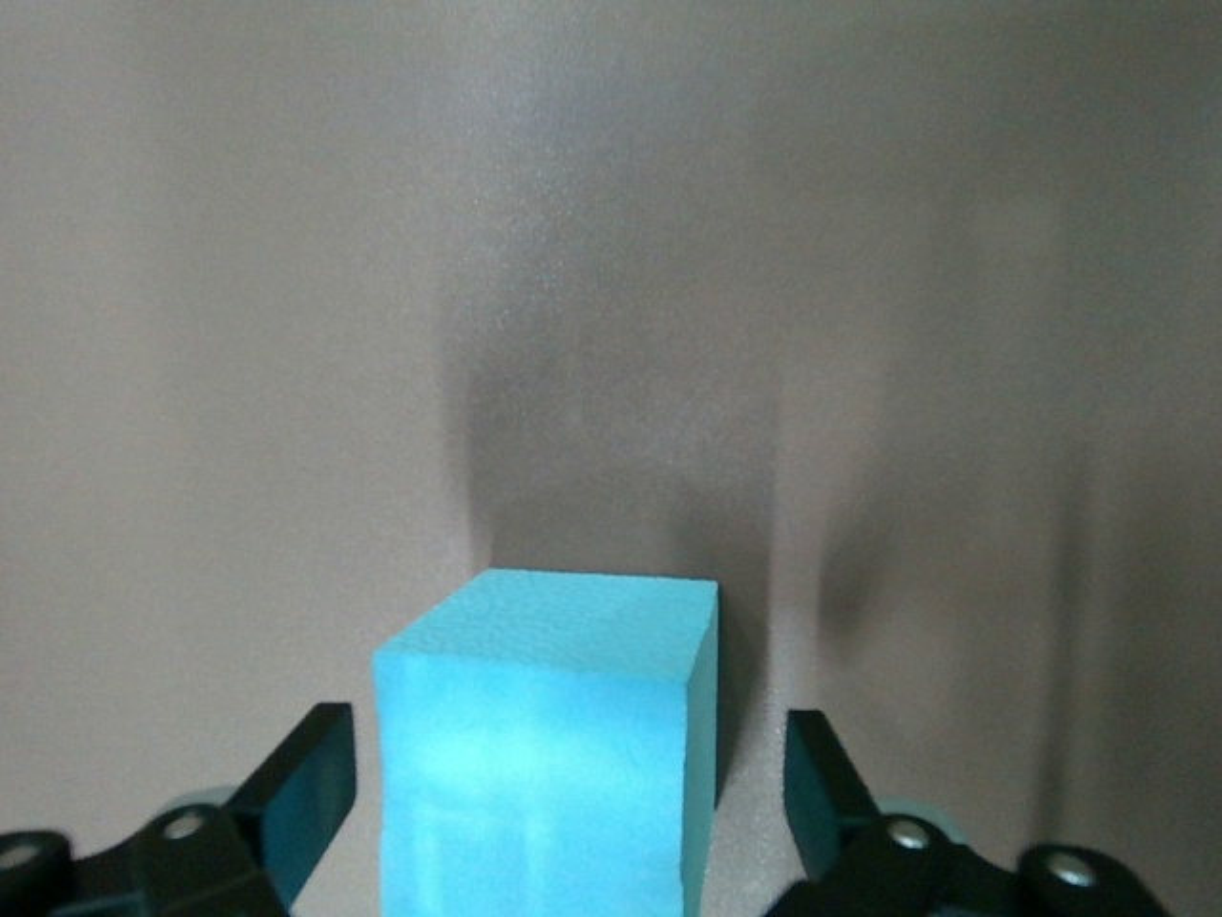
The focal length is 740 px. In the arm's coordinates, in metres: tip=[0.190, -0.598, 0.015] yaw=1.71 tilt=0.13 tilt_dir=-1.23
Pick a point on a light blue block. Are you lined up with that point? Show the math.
Light blue block: at (545, 767)
Going straight down, the gripper lands at: (570, 746)
Offset right in the picture ≈ 0.002 m
Offset up in the picture ≈ 0.014 m (as if seen from straight overhead; perspective puts the point's pixel below the landing spot)
Picture right, in the arm's axes = (cos(yaw), sin(yaw)) = (cos(1.71), sin(1.71)) = (-0.139, 0.990)
Picture up, in the arm's axes = (-sin(yaw), cos(yaw)) = (-0.990, -0.139)
Move = offset right · picture right + offset up · picture up = 0.002 · (-0.139, 0.990) + 0.014 · (-0.990, -0.139) = (-0.014, 0.000) m
Goal = tip + move = (0.190, -0.598) + (-0.014, 0.000) = (0.176, -0.598) m
Distance to move = √((-0.014)² + 0.000²) = 0.014 m
Lined up (within 0.02 m)? 0.014 < 0.02, so yes
